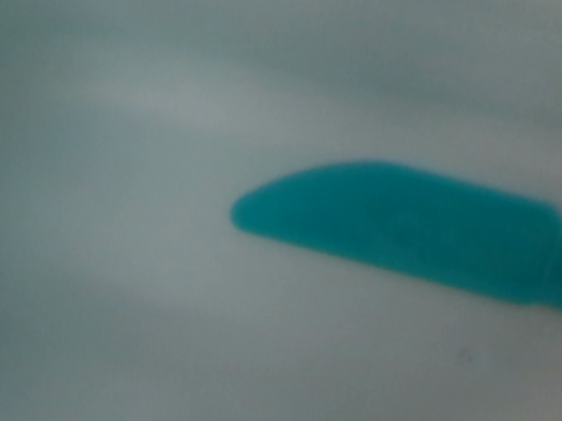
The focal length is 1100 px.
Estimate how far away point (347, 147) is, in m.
0.186
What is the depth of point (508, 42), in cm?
14.3
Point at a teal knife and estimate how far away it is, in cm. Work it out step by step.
Location: (388, 215)
Endpoints: (504, 300), (530, 200)
Size in pixels = sqrt((530 - 504)^2 + (300 - 200)^2) = 103 px
True size ≈ 1.7 cm
Distance = focal length * true size / size in pixels = 1100 * 1.7 / 103 = 18.2 cm
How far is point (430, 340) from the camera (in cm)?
18.7
